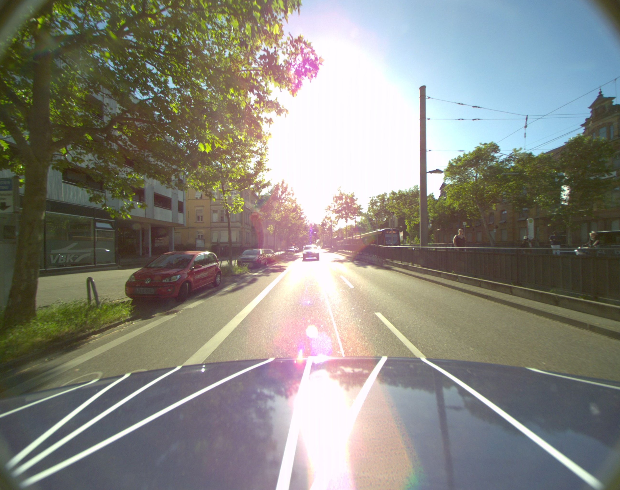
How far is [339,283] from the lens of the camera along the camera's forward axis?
369 inches

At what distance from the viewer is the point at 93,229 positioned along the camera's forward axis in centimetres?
1390

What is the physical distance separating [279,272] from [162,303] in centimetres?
862

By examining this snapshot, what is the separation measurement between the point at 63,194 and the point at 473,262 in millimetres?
22442

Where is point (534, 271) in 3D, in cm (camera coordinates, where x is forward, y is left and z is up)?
(494, -511, -61)

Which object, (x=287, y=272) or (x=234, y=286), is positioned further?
(x=287, y=272)

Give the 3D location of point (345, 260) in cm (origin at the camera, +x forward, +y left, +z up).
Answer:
(2166, -355, -158)

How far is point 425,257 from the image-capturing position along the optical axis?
9696mm

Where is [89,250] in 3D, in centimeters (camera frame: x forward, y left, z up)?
(1385, 1389, -36)

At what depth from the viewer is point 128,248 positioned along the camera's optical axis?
105 ft

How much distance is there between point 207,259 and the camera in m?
8.73

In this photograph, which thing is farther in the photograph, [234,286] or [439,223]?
[439,223]

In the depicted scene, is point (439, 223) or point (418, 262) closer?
point (418, 262)

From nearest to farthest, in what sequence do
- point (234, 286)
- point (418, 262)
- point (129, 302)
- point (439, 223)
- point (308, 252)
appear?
point (129, 302) < point (234, 286) < point (418, 262) < point (308, 252) < point (439, 223)

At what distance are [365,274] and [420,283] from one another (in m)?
3.38

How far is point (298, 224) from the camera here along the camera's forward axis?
46.5 meters

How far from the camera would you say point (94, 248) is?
1375cm

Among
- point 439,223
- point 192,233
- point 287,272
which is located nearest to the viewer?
point 287,272

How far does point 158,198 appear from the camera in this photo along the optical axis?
2478 centimetres

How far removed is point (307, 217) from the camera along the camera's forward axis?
4501cm

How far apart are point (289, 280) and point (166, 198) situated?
23.1 metres

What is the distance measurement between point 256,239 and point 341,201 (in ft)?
81.6

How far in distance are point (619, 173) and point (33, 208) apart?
159 feet
